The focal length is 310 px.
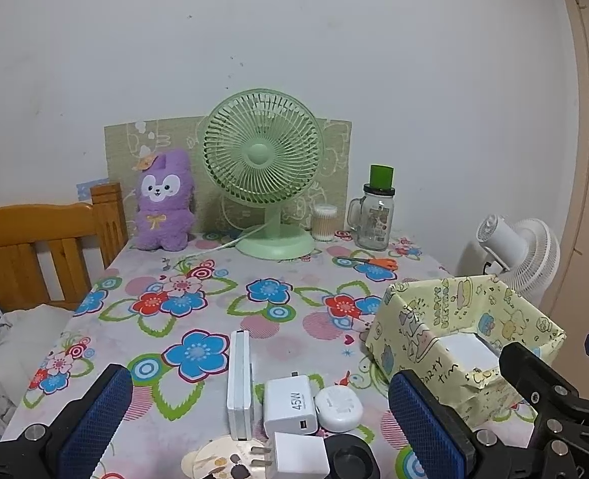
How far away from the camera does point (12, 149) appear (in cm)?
54.6

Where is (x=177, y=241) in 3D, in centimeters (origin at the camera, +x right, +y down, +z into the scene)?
(-24.8, 0.1, 63.0)

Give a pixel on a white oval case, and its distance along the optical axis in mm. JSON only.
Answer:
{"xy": [338, 408], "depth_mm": 257}

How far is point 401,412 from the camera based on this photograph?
0.09m

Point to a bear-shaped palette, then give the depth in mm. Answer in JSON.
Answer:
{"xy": [225, 472], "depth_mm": 194}

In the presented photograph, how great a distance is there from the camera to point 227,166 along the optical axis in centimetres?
51.7

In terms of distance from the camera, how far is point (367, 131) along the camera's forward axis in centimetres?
73.8

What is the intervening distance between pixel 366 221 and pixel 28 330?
0.74 m

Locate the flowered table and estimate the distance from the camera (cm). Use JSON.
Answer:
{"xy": [204, 309], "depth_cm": 43.7}

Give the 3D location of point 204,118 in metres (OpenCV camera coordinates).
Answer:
(-0.198, -0.284, 0.654)

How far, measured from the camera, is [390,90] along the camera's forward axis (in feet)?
2.33

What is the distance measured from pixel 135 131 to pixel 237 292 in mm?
465

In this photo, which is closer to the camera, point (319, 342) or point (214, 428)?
point (214, 428)

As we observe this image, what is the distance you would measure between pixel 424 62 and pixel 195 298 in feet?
2.67

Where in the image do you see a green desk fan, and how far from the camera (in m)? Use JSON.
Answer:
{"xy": [263, 168], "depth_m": 0.510}

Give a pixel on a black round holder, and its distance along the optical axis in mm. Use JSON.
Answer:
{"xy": [350, 467], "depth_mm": 208}

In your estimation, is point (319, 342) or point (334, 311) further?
point (334, 311)

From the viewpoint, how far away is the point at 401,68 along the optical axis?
0.69 m

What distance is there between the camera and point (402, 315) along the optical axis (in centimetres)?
29.3

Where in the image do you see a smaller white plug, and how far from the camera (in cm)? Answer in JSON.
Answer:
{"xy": [298, 457], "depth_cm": 19.7}

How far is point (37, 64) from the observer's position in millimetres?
491

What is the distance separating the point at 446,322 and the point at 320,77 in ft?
1.95

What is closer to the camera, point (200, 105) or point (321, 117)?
point (200, 105)
